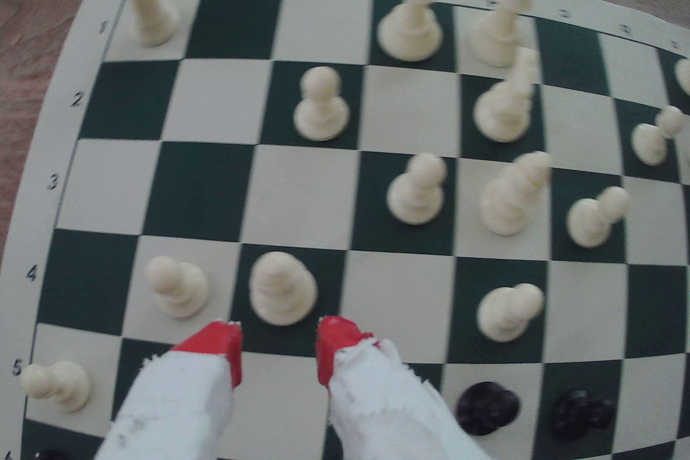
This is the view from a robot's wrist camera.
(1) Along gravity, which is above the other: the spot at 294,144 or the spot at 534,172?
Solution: the spot at 534,172
